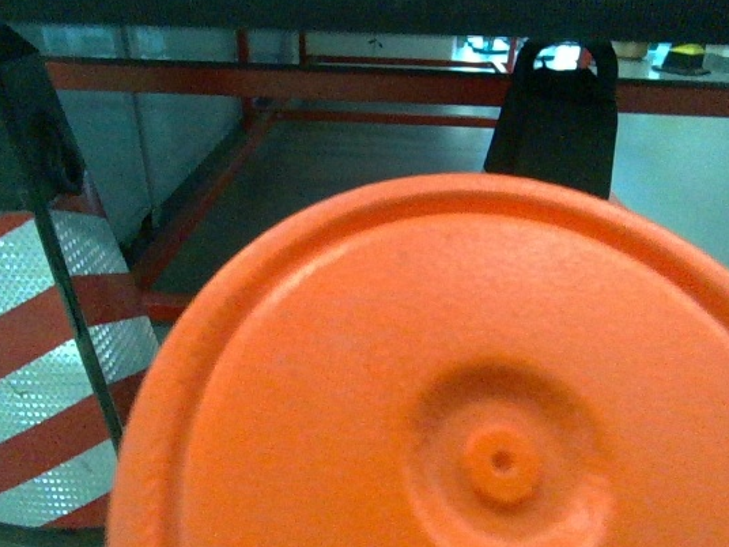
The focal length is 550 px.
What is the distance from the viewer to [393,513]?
67 mm

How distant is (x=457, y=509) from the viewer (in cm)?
6.7

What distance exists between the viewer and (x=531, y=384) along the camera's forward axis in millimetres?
71

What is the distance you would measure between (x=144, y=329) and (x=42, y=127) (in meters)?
0.283

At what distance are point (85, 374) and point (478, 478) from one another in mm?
609

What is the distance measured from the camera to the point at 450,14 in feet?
0.588

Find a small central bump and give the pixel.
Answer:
[502,475]

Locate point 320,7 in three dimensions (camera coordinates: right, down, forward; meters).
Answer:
(-0.015, -0.088, 0.181)

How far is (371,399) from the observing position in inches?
2.78

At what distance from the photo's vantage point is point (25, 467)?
24.47 inches

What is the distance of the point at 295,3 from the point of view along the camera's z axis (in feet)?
0.592

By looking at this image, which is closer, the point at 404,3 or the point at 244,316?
the point at 244,316

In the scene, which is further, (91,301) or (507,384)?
(91,301)

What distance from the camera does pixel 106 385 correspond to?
60.5 centimetres

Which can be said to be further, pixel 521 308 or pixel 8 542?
pixel 8 542

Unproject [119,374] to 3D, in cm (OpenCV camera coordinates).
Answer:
(-28.5, 11.8, 62.8)
